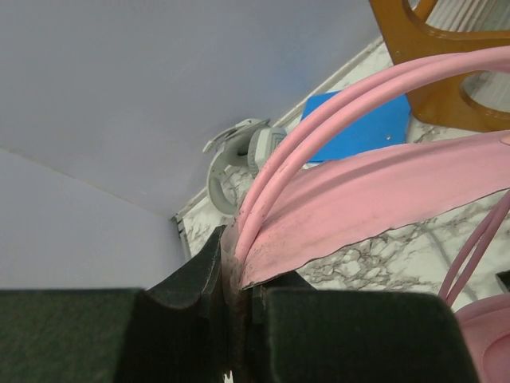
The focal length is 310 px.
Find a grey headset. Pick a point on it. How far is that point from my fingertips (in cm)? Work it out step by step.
Where the fingertips would meet: pixel (243, 235), depth ~ 14.9 cm
Grey headset: pixel (252, 153), depth ~ 57.0 cm
Forward = object depth - fingertip depth = 57.0 - 14.9 = 42.1 cm
Right of the fingertips ~ -0.3 cm
Down from the fingertips ~ -9.5 cm
Distance = sqrt(forward**2 + right**2 + down**2) = sqrt(42.1**2 + (-0.3)**2 + (-9.5)**2) = 43.2 cm
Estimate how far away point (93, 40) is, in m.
0.48
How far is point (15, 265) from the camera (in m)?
0.44
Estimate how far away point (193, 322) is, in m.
0.05
